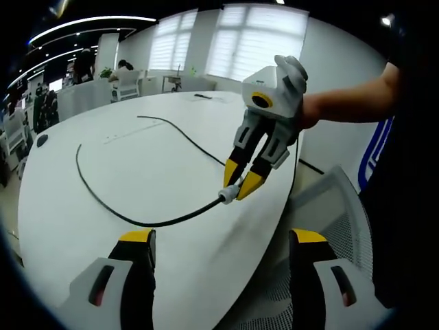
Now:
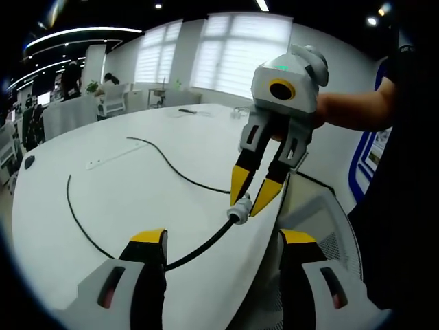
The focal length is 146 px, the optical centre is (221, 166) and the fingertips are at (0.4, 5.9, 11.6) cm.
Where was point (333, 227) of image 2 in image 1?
[345, 206]
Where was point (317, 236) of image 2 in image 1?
[329, 216]
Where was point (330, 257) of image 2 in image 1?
[342, 240]
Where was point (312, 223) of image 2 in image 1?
[324, 201]
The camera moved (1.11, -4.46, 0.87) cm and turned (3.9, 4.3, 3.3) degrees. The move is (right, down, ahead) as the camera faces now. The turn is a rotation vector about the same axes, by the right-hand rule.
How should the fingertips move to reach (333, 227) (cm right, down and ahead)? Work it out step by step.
In image 1: (345, 206)
Lens distortion: too large to triangulate
Depth by eye ≈ 20.3 cm
Right of the camera ≈ 21.6 cm
Down from the camera ≈ 11.9 cm
Offset = (right, down, depth) - fingertips = (21.6, 11.9, 20.3) - (0.4, 5.9, 11.6) = (21.2, 6.0, 8.7) cm
If I closed now, would that point be between the fingertips? no
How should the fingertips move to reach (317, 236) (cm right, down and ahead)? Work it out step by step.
In image 1: (329, 216)
Lens distortion: too large to triangulate
Depth by eye ≈ 23.4 cm
Right of the camera ≈ 20.2 cm
Down from the camera ≈ 14.8 cm
Offset = (right, down, depth) - fingertips = (20.2, 14.8, 23.4) - (0.4, 5.9, 11.6) = (19.8, 8.9, 11.8) cm
If I closed now, would that point be between the fingertips? no
